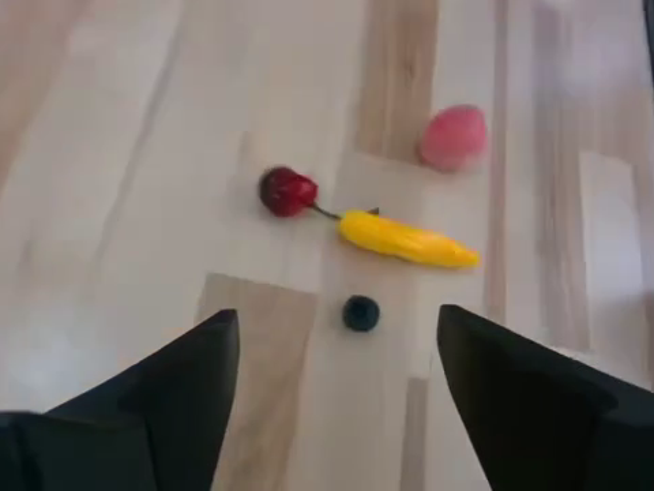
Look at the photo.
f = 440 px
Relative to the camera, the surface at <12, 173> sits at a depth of 6.7 inches.
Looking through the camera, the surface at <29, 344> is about 6.0 inches away.
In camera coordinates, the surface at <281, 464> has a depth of 6.4 inches.
